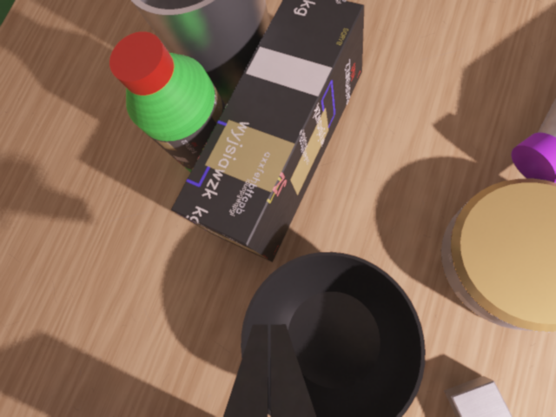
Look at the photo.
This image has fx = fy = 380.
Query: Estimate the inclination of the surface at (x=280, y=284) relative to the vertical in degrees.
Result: 19
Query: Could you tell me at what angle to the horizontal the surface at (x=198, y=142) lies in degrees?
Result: 90
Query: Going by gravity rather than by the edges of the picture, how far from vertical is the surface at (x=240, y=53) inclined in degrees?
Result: 2
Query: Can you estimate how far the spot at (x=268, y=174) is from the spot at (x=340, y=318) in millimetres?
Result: 104
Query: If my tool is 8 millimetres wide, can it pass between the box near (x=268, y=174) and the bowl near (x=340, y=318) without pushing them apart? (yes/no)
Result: Yes
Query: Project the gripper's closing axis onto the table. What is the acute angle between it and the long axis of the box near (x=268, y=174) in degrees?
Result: 64
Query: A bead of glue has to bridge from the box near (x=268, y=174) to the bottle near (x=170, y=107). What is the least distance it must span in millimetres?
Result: 8
